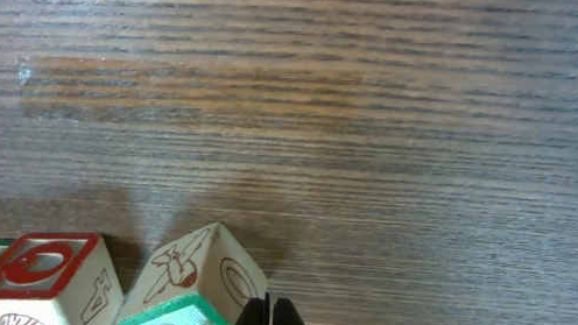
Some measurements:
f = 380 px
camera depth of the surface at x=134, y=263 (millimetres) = 127
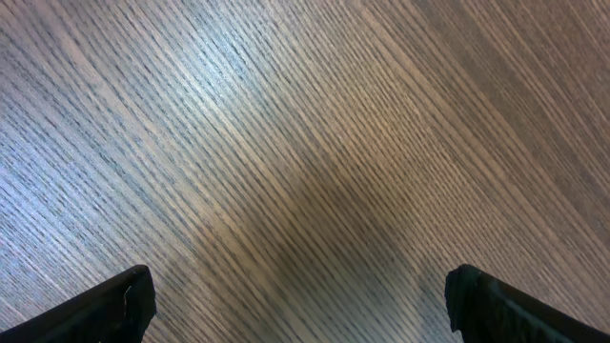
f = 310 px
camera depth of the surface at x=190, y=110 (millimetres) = 115
